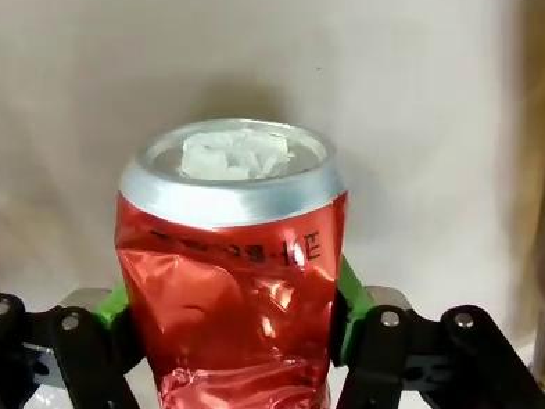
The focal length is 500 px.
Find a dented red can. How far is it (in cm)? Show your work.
Position in the image: (229, 262)
Endpoints: (123, 268), (338, 273)
Span in pixels = sqrt((338 - 123)**2 + (273 - 268)**2) = 215 px
Real span ~ 4.7 cm
Depth = focal length * real span / span in pixels = 500 * 4.7 / 215 = 10.9 cm
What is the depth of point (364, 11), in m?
0.12
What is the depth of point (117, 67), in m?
0.12
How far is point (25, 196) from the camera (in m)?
0.14
